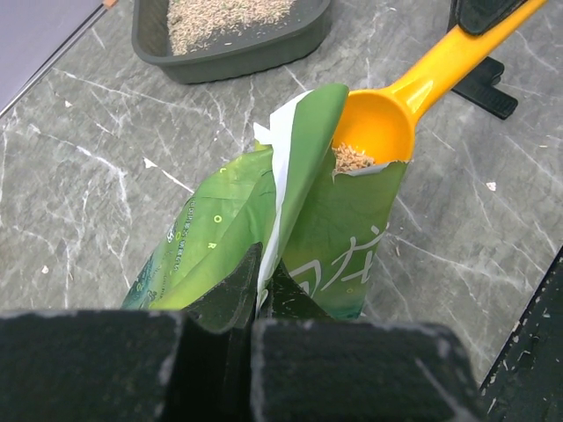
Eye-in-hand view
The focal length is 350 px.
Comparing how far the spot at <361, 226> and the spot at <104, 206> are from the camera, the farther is the spot at <104, 206>.
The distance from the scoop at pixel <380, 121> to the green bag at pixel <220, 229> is 10.9 centimeters.
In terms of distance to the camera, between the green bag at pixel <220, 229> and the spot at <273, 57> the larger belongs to the spot at <273, 57>.
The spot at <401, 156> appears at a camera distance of 19.2 centimeters.
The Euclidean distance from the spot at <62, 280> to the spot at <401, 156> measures 40.2 centimeters.
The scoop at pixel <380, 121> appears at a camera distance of 19.7 centimeters.
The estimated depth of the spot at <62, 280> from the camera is 40.2 centimeters.
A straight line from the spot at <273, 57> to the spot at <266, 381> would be 43.6 centimeters long.
